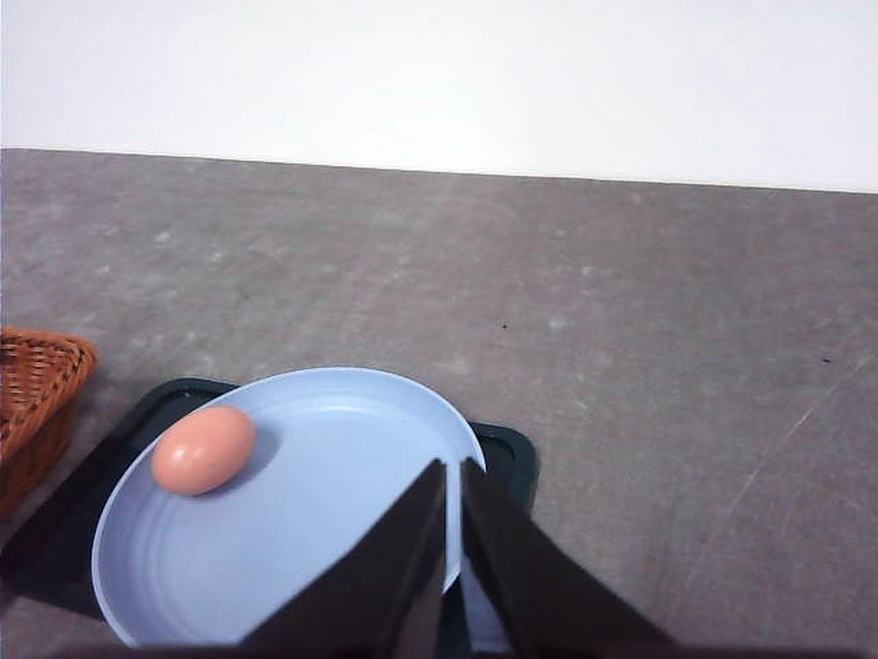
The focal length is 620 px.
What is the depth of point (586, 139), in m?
0.674
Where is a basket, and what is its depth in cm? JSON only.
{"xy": [47, 367], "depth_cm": 39.8}
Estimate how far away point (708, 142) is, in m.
0.645
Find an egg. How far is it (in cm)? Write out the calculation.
Location: (206, 446)
Edges: (184, 418), (221, 482)
Size in pixels = √((221 - 184)² + (482 - 418)²) = 74 px
True size ≈ 4.3 cm
Distance from the camera = focal length × true size / size in pixels = 620 × 4.3 / 74 = 36.0 cm
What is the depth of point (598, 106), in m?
0.651
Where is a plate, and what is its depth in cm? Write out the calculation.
Location: (190, 570)
Edges: (92, 552), (481, 451)
Size in pixels = √((481 - 92)² + (552 - 451)²) = 402 px
True size ≈ 19.9 cm
Distance from the camera = focal length × true size / size in pixels = 620 × 19.9 / 402 = 30.7 cm
